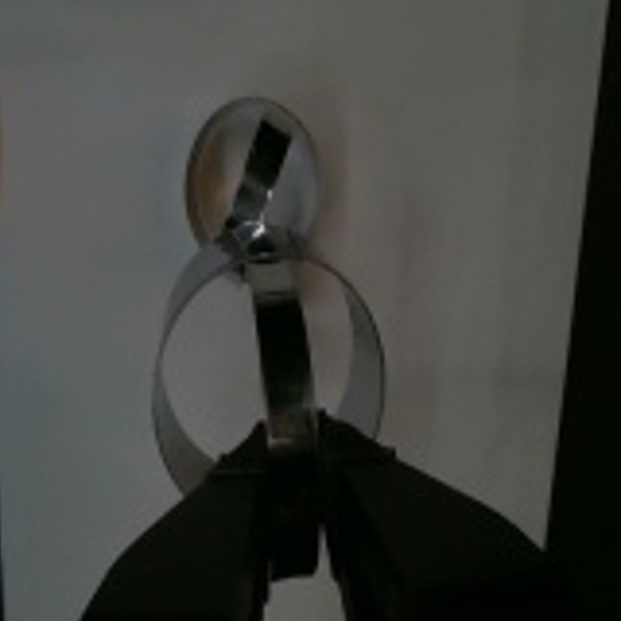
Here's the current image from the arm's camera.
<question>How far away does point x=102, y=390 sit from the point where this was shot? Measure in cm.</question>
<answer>about 29 cm</answer>
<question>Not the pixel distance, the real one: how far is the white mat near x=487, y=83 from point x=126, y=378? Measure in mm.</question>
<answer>about 194 mm</answer>
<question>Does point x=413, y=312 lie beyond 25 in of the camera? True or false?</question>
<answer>false</answer>
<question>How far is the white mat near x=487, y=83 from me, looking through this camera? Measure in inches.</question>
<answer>about 11 in</answer>
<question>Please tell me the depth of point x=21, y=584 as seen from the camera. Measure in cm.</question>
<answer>about 30 cm</answer>
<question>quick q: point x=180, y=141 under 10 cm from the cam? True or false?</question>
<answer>false</answer>
